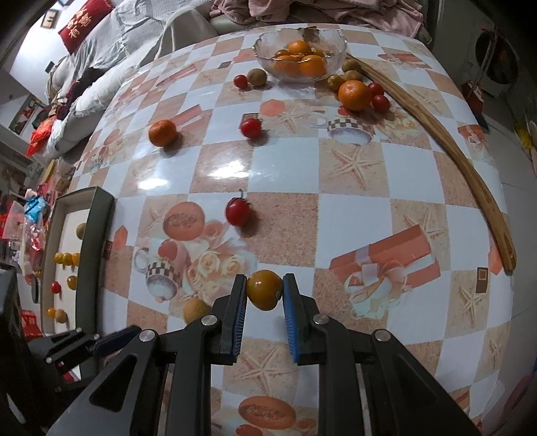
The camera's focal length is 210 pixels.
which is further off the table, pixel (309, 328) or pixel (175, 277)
pixel (309, 328)
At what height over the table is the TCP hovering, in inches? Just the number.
1.4
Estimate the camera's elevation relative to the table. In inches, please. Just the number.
6.5
